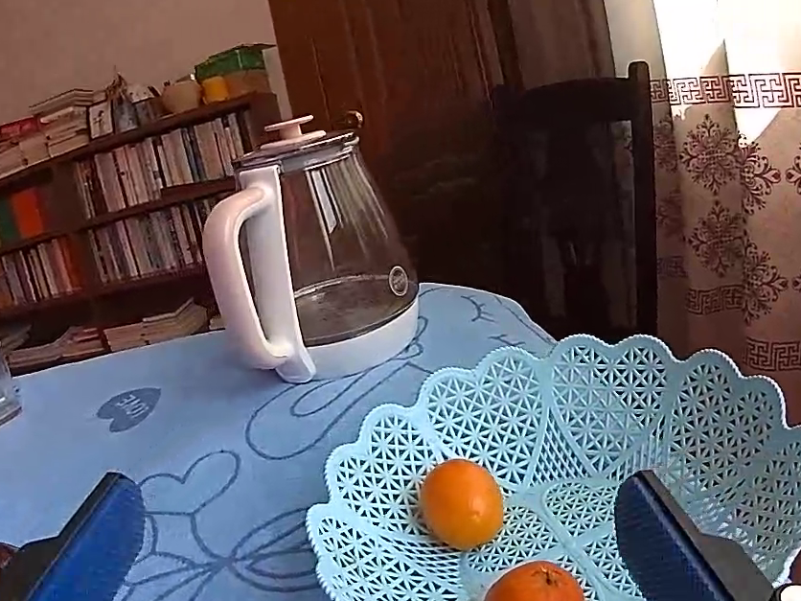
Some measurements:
**Question:** Give me the width of the small orange mandarin at (463,500), please.
**Answer:** 37 millimetres

**Question:** What depth does the camera see the small orange mandarin at (463,500) at?
**Answer:** 253 millimetres

**Question:** distance from camera to the pale blue lattice basket?
**Answer:** 309 millimetres

**Question:** The small orange mandarin at (463,500) and the pale blue lattice basket at (563,423): distance?
**Answer:** 88 millimetres

